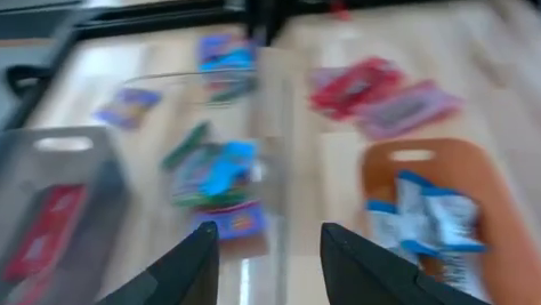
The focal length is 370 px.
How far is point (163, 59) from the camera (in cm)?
58.3
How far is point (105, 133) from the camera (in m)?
0.361
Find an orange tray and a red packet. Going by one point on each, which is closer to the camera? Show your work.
Orange tray: at (447, 160), depth ~ 32.6 cm
Red packet: at (422, 102), depth ~ 42.4 cm
Comparison: 32.6 < 42.4
Closer to the camera: orange tray
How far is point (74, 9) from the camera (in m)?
2.975
